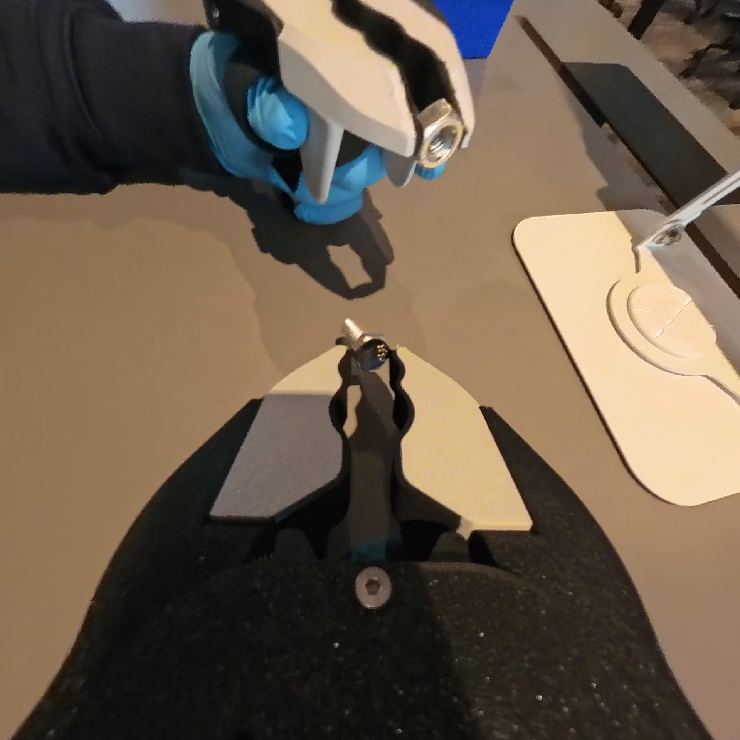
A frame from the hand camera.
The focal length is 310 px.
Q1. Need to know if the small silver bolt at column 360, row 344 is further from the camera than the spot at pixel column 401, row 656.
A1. yep

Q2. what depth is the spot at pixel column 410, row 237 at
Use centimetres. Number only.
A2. 24.3

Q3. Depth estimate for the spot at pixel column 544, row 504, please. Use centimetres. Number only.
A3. 6.8

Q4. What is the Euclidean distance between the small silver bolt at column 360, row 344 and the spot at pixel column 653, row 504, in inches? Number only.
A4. 7.6

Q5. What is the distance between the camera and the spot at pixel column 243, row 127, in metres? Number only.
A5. 0.134

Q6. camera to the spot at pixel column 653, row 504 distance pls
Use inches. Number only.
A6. 7.1

